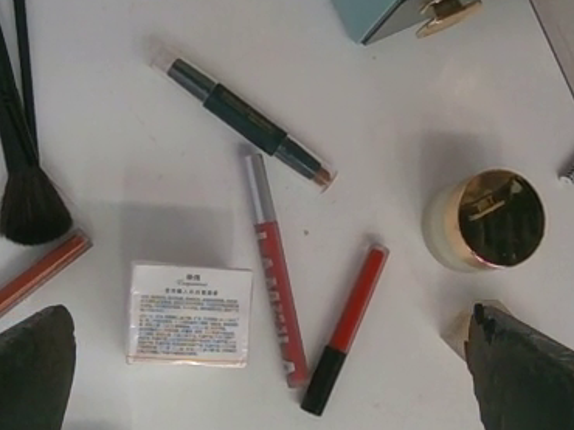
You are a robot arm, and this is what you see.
Horizontally in the photo, is the path from the small white box at pixel x=188, y=308 to the black brush at pixel x=33, y=210 to the right or to the left?
left
Is the small white box at pixel x=188, y=308 thinner than 0.1 m across? Reply YES or NO.
YES
The small white box at pixel x=188, y=308 stays where it is. Does the black brush at pixel x=33, y=210 need to move up or down in the image to get there?
down
